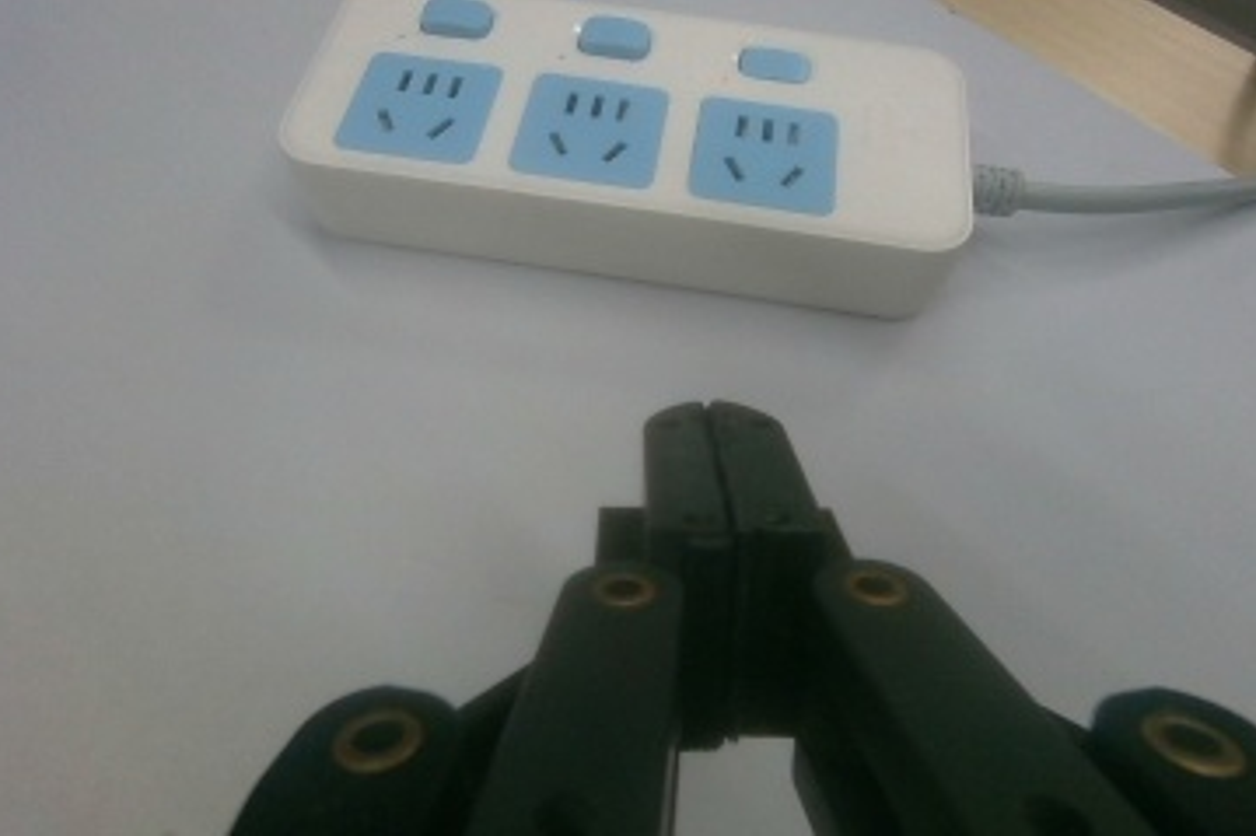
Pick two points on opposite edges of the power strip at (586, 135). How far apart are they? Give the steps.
Real size ≈ 16.6 cm
Edge pixels: (298, 92), (969, 193)
Size in the image = sqrt((969 - 298)^2 + (193 - 92)^2) = 679 px
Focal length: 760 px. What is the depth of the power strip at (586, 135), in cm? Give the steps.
Depth = focal length * real size / size in the image = 760 * 16.6 / 679 = 18.6 cm
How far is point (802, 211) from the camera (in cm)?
17.7
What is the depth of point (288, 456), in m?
0.177
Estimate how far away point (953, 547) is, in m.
0.175
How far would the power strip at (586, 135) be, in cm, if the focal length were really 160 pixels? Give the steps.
Depth = focal length * real size / size in the image = 160 * 16.6 / 679 = 3.9 cm
